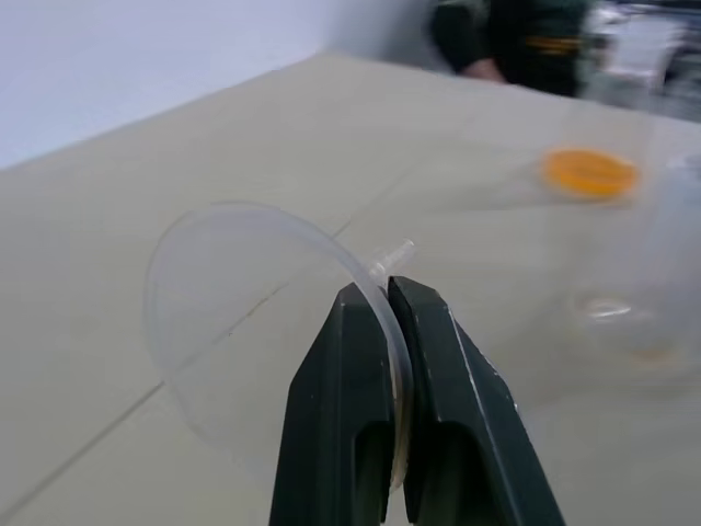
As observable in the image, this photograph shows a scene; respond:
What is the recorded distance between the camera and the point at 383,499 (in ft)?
0.21

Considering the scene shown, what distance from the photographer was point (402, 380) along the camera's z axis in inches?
2.74

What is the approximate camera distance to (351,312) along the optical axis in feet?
0.24

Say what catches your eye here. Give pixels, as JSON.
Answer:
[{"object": "funnel", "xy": [252, 319]}, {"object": "blurred person", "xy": [515, 45]}]

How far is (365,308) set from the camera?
0.07 metres

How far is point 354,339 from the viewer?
0.07 meters

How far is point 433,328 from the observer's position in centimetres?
7.1

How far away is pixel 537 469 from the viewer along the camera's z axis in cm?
5.6

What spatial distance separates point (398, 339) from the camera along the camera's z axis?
72mm
